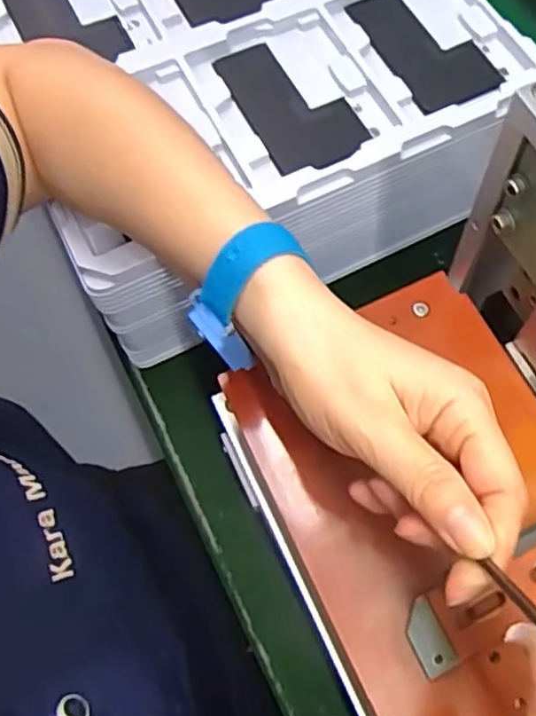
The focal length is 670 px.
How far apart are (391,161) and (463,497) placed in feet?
0.78

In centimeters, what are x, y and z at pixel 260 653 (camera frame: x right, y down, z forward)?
(-0.2, 16.9, 39.7)

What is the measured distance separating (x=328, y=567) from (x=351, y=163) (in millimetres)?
224

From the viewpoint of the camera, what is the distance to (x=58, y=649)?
10.25 inches

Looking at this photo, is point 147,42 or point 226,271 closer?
point 226,271

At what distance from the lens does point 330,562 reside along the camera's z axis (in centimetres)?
33.7

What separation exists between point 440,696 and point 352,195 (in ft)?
0.89

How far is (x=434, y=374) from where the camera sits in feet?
0.77

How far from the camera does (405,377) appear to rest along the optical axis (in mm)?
235

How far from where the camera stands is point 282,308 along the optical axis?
10.06 inches

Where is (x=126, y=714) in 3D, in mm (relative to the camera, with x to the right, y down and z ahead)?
(-52, 135, 269)

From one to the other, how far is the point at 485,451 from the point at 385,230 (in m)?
0.26

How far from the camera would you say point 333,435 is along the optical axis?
24.3 cm

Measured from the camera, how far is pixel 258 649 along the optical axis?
0.40 m

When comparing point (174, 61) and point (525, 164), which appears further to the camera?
point (174, 61)

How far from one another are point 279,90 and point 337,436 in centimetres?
26.8

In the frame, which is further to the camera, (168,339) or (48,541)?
(168,339)

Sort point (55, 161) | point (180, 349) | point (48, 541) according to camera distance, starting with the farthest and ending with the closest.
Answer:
point (180, 349) > point (55, 161) > point (48, 541)

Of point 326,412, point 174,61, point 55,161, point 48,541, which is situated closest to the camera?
point 326,412

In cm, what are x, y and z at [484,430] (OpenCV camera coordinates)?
(7.5, 2.5, 22.7)

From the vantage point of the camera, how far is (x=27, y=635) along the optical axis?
254mm

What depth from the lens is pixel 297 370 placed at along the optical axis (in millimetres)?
246

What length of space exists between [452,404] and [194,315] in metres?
0.12
